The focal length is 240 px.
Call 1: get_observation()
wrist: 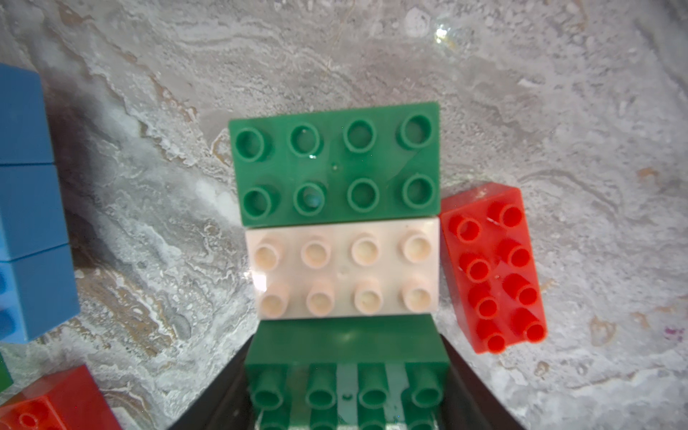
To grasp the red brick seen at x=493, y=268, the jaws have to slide right.
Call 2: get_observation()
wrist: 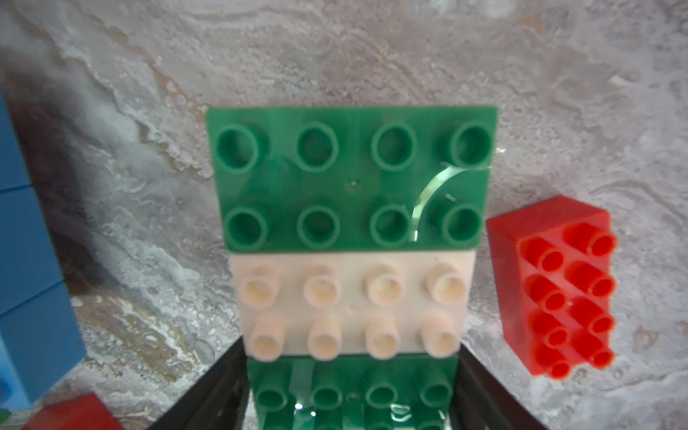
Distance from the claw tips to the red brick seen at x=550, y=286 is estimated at 3.1 inches.
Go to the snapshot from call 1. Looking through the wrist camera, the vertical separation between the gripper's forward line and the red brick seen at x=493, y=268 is 0.9 inches up.
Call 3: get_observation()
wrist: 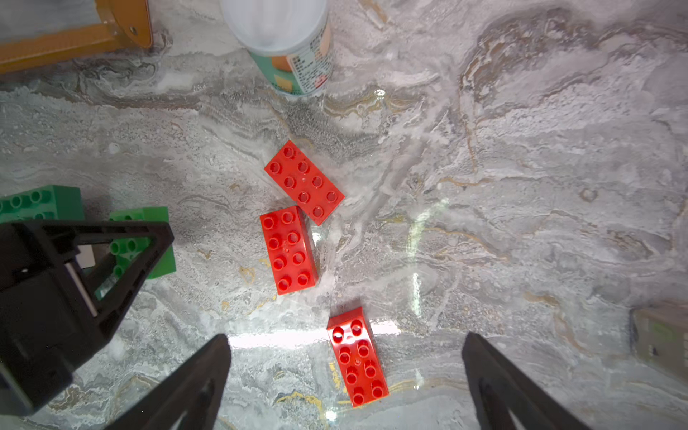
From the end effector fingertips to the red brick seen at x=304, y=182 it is 5.1 inches.
